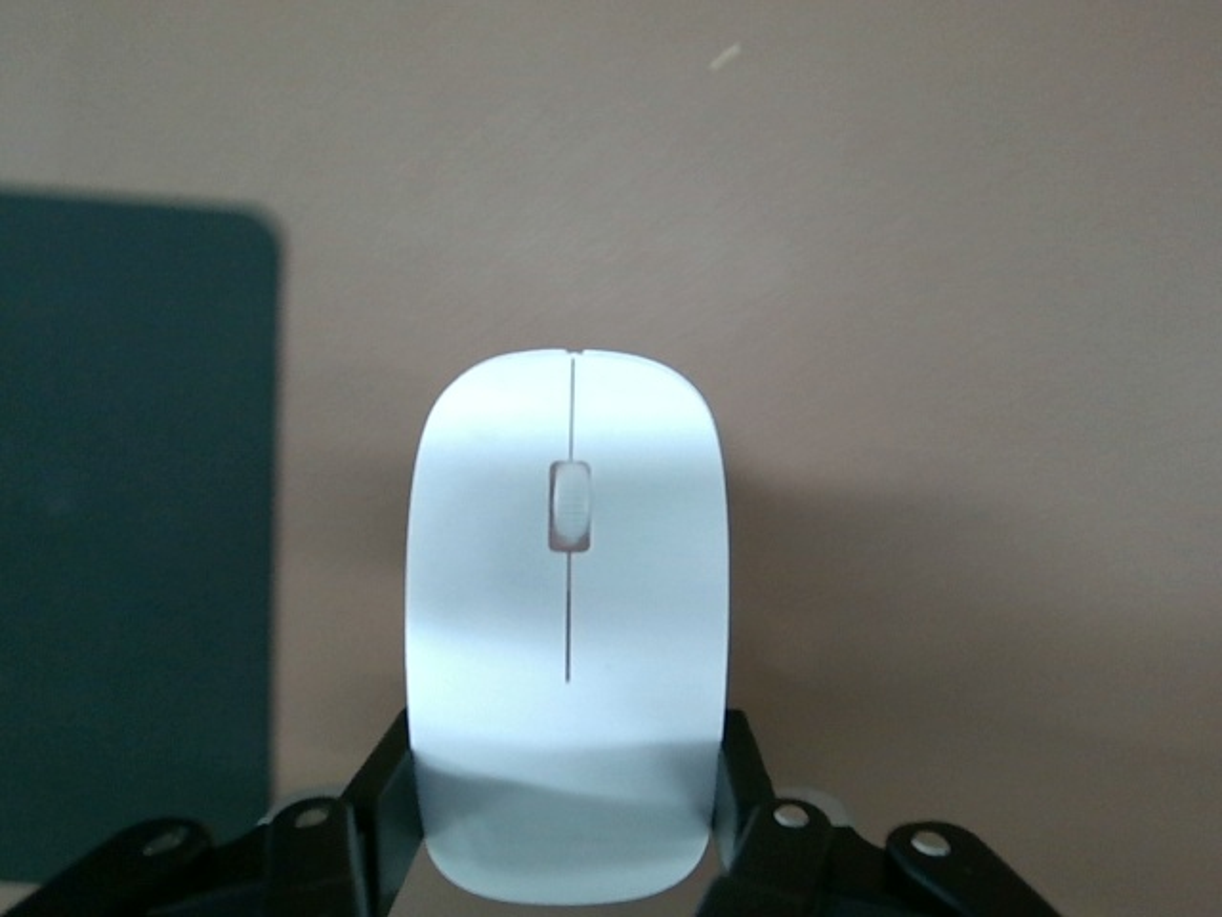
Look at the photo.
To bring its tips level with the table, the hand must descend 0.053 m.
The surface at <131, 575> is 0.000 m above the table.
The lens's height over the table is 0.209 m.
